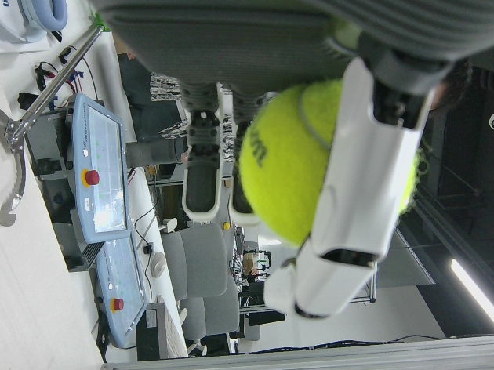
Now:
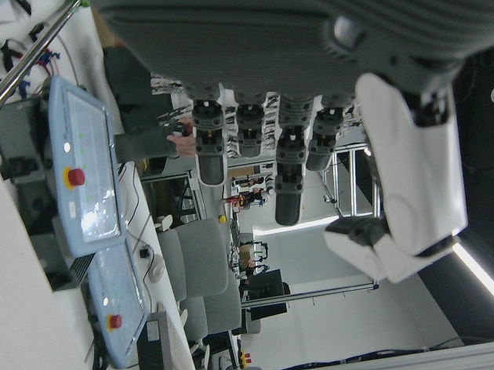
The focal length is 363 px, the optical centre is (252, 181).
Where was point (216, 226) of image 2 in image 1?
[219, 232]
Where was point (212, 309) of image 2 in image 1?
[211, 311]
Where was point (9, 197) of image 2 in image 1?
[39, 190]
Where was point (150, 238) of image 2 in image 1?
[154, 237]
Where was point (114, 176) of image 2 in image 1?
[124, 179]
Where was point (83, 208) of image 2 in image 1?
[96, 203]
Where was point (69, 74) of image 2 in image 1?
[91, 91]
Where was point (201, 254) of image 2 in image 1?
[202, 257]
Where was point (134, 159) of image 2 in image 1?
[143, 165]
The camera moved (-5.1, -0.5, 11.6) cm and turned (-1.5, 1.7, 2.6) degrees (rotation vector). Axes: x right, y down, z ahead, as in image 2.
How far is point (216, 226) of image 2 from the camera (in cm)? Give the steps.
In image 1: (219, 232)
Lens distortion: small
Without the rotation = (219, 232) rotated by (1.5, -1.7, -2.6) degrees = (210, 224)
Shift in x = 210 - 216 = -6 px, too small to triangulate
Depth by eye ≈ 211.0 cm
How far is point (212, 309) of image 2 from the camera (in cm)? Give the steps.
In image 1: (211, 311)
Lens distortion: small
Without the rotation = (211, 311) rotated by (1.5, -1.7, -2.6) degrees = (206, 303)
Shift in x = 206 - 212 = -6 px, too small to triangulate
Depth by eye ≈ 248.6 cm
